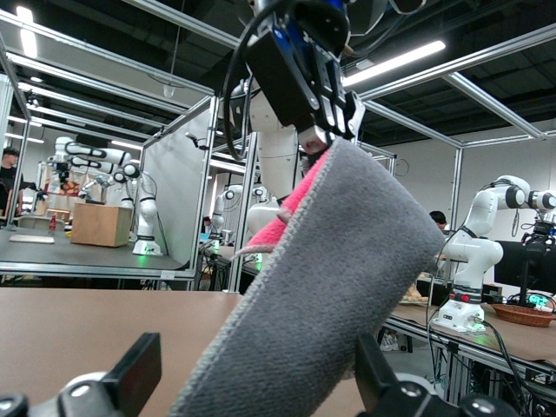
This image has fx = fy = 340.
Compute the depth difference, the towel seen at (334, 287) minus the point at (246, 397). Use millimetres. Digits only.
22

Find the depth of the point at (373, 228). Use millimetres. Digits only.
161

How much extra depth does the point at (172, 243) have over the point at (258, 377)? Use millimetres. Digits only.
2353

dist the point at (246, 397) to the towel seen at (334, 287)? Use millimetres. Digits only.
57

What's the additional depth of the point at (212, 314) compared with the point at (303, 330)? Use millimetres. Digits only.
1013

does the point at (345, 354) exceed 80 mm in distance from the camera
Yes.

